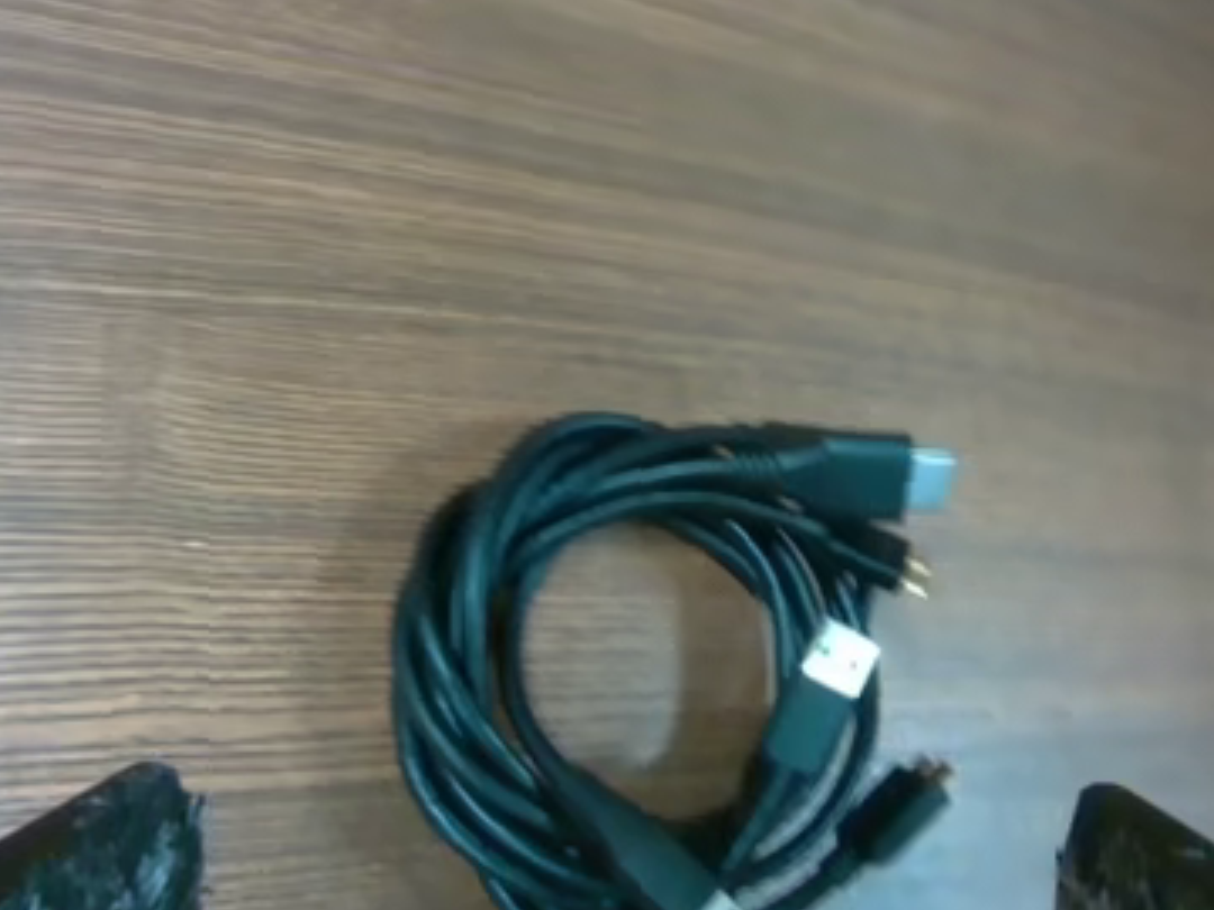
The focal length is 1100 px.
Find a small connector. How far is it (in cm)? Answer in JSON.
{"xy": [898, 810], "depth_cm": 22.1}
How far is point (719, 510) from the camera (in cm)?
26.4
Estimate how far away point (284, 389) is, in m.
0.248
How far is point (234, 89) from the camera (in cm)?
26.1
